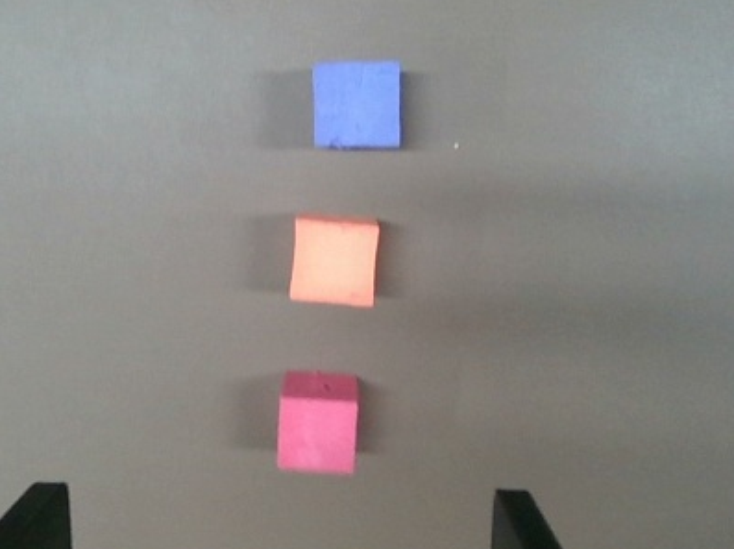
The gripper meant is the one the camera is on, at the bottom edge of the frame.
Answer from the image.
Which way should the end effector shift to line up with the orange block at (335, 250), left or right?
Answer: Right for the orange block at (335, 250).
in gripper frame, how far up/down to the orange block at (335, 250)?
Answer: Go 37 millimeters up.
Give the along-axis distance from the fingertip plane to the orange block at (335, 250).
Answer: Estimated 369 millimeters.
